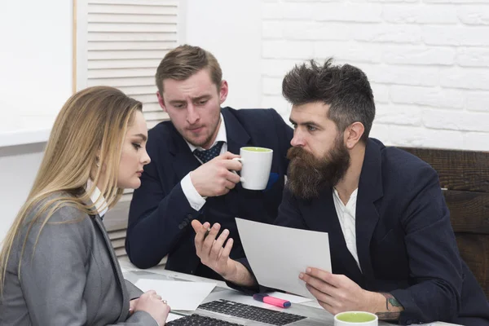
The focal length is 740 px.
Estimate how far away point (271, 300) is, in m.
2.086
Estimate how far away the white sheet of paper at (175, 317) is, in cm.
193.9
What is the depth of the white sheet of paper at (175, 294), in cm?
217.2
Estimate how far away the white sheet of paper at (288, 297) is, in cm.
215.2
